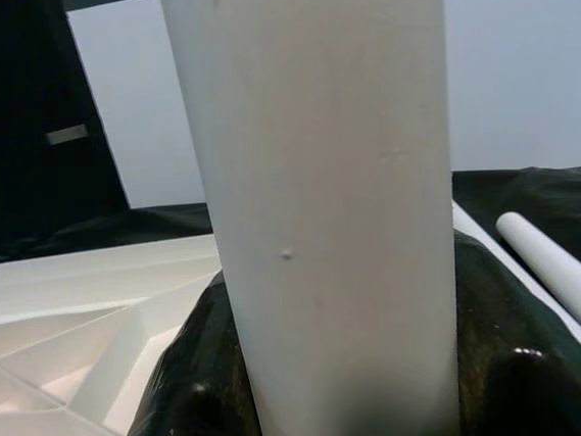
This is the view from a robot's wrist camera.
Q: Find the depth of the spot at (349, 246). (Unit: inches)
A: 2.1 in.
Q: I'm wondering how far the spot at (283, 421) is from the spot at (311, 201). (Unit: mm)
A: 34 mm.
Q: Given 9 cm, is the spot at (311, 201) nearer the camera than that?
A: Yep.
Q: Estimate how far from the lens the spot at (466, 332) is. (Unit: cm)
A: 6.0 cm.
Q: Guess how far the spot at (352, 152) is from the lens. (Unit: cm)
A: 5.2 cm.
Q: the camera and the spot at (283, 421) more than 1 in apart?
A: Yep.
